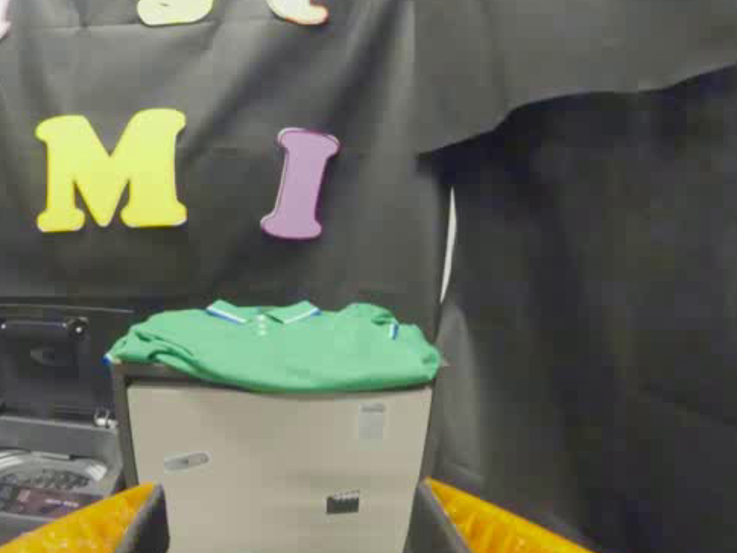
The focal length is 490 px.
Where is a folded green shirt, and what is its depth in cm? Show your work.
Location: (294, 344)
Opposite edges: (114, 344), (437, 350)
Span in pixels = sqrt((437 - 114)^2 + (350 - 344)^2) = 323 px
True span ≈ 39.3 cm
Distance = focal length * true span / span in pixels = 490 * 39.3 / 323 = 59.6 cm
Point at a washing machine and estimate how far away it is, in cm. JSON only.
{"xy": [6, 489], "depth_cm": 54.2}
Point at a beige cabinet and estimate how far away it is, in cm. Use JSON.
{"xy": [283, 538], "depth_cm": 56.4}
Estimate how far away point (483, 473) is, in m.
1.017
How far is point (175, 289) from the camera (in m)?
1.139
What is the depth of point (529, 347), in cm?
89.0
